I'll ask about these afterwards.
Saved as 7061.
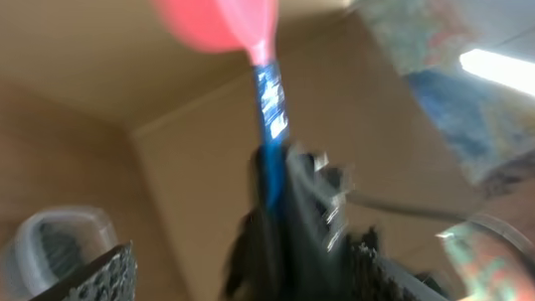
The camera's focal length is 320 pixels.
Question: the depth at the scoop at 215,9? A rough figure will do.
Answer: 13 cm

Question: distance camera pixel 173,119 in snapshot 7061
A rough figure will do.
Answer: 100 cm

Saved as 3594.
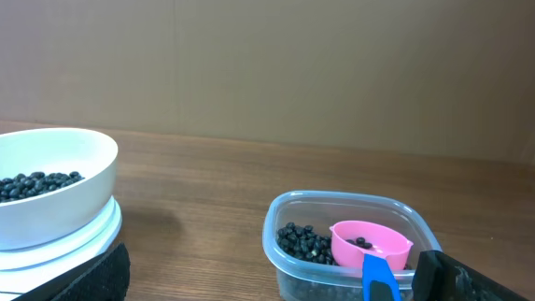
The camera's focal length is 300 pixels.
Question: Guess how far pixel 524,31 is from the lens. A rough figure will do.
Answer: 52 cm

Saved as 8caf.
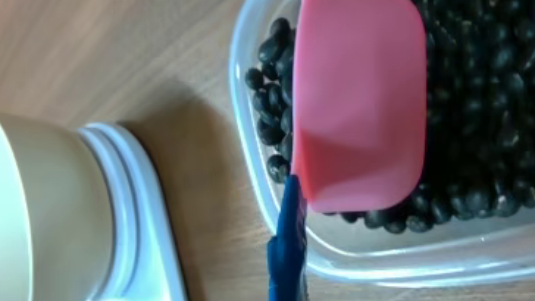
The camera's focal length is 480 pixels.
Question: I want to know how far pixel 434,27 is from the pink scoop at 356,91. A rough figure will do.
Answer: 6 cm

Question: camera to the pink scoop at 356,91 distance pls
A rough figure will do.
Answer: 13 cm

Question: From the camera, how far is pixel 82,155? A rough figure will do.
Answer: 34 cm

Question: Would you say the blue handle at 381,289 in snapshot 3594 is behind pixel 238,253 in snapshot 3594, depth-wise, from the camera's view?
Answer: no

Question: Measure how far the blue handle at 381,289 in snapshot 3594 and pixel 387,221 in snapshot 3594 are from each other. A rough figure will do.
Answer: 14 cm

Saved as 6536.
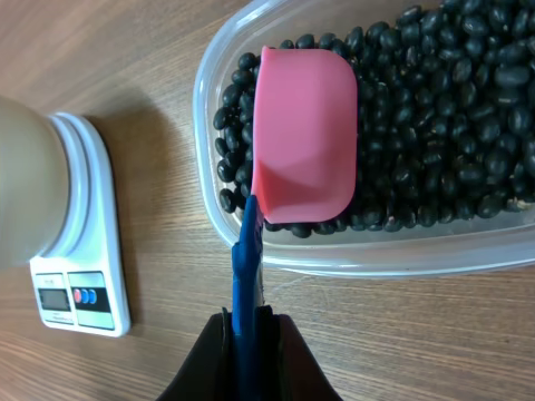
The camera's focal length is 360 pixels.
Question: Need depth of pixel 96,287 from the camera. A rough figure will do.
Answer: 32 cm

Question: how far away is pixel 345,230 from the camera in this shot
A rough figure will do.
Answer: 17 cm

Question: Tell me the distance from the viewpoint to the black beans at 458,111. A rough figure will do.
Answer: 16 cm

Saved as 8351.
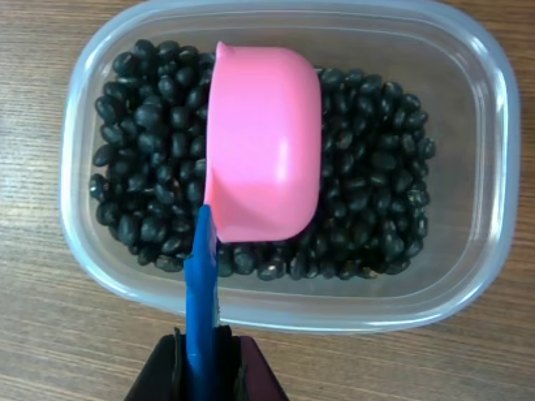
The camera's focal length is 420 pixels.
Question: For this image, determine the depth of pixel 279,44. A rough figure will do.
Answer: 17 cm

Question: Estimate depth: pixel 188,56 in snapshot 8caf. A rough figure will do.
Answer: 33 cm

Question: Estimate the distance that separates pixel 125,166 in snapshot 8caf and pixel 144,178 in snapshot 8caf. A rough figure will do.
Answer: 2 cm

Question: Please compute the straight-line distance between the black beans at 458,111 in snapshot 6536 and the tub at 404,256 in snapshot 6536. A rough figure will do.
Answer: 7 cm

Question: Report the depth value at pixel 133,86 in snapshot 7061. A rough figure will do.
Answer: 78 cm

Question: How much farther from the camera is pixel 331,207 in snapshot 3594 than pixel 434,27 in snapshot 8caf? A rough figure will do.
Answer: 17 cm

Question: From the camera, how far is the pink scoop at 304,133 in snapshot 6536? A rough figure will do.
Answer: 13 cm

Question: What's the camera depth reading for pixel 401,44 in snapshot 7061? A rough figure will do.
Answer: 260 cm

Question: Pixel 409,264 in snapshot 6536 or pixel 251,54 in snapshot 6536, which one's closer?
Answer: pixel 409,264 in snapshot 6536

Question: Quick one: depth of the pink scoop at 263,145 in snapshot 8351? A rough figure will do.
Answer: 13 cm

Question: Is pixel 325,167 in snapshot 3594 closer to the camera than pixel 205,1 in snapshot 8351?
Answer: no

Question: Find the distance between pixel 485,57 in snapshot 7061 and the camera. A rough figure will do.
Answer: 241 cm

